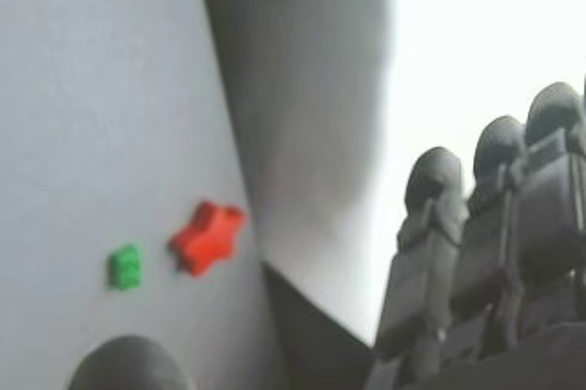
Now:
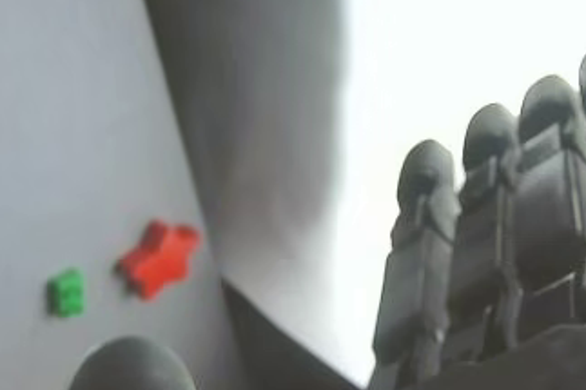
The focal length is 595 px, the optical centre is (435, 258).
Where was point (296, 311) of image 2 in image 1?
[333, 289]
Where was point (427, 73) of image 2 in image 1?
[466, 59]
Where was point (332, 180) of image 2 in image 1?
[372, 163]
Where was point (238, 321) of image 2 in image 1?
[276, 301]
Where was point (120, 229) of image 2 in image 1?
[173, 209]
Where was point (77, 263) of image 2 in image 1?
[134, 240]
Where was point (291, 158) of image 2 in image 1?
[333, 142]
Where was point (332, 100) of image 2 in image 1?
[374, 86]
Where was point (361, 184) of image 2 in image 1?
[400, 166]
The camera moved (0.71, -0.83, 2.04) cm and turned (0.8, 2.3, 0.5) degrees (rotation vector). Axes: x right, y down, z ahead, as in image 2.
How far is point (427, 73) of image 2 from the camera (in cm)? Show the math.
In image 1: (466, 59)
Lens distortion: small
Without the rotation = (466, 59) rotated by (-0.8, -2.3, -0.5) degrees = (440, 68)
Parallax in x = 440 - 427 = 13 px
Pixels from centre = 440 - 435 = 5 px
Depth = (focal length * move right - pixels from centre * move ahead) / parallax = (595 * 0.71 - 5 * 2.04) / 13 = (422.45 - 10.2) / 13 = 412.25 / 13 = 31.7 cm
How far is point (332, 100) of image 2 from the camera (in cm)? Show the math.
In image 1: (374, 86)
Lens distortion: small
Without the rotation = (374, 86) rotated by (-0.8, -2.3, -0.5) degrees = (349, 95)
Parallax in x = 349 - 332 = 17 px
Pixels from centre = 349 - 435 = -86 px
Depth = (focal length * move right - pixels from centre * move ahead) / parallax = (595 * 0.71 - (-86) * 2.04) / 17 = (422.45 - (-175.44)) / 17 = 597.89 / 17 = 35.2 cm
